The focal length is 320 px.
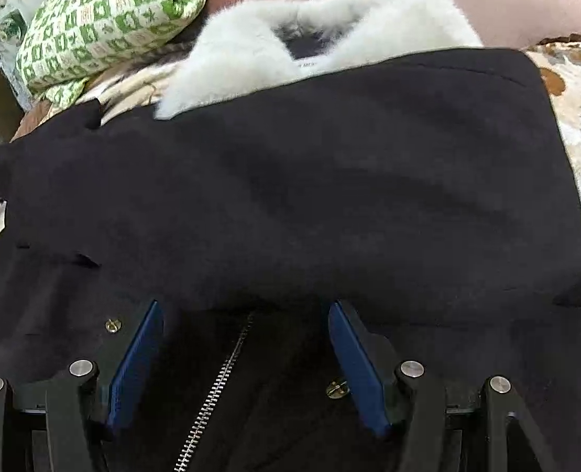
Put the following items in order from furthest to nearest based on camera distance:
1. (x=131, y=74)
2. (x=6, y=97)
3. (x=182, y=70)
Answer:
(x=6, y=97) > (x=131, y=74) > (x=182, y=70)

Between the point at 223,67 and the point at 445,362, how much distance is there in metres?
0.29

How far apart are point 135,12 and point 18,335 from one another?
1.533 ft

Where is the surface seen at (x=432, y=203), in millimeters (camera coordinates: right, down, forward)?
(68, -15, 143)

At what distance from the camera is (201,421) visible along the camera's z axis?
4.71 inches

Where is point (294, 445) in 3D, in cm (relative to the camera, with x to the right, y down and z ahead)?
(0.4, 7.9, 10.3)

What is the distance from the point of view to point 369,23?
0.792ft

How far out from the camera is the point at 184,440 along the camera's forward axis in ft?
0.37

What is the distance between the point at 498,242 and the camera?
5.06 inches

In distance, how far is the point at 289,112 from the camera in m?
0.20

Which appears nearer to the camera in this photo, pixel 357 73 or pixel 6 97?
pixel 357 73

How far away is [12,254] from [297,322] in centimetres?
22.4

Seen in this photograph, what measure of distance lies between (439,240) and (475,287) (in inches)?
1.09

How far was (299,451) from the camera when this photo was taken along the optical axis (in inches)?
3.97

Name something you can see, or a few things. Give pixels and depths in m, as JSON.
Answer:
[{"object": "coat", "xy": [303, 183], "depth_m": 0.165}, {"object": "folded knit", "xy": [114, 5], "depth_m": 0.354}, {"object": "fur collar", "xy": [251, 52], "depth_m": 0.274}, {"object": "zipper", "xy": [209, 403], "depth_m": 0.126}]

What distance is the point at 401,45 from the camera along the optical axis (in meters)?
0.22

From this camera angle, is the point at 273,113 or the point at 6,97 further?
the point at 6,97

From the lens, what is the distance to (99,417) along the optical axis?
0.06 meters
